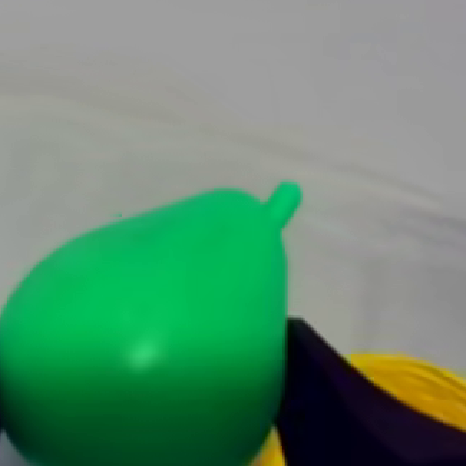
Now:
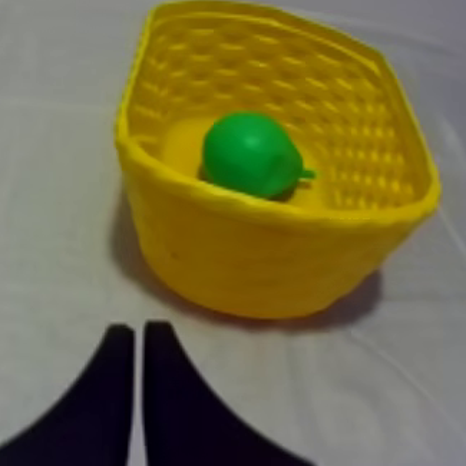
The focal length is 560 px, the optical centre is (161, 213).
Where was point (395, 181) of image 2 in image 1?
out of view
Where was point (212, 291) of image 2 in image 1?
out of view
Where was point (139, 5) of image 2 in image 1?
[292, 182]
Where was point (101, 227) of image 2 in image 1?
out of view
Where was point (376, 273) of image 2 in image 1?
out of view
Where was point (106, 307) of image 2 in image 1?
out of view
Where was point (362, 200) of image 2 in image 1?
out of view
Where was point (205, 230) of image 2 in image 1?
out of view
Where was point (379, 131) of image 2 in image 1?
out of view
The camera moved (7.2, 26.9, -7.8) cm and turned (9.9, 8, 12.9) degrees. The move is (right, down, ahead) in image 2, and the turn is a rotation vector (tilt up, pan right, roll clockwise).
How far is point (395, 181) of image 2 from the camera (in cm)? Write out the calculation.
Same point in image 1: out of view, so can't triangulate
Estimated depth ≈ 33.1 cm
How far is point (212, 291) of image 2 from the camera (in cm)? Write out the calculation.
Same point in image 1: out of view, so can't triangulate
Estimated depth ≈ 29.9 cm
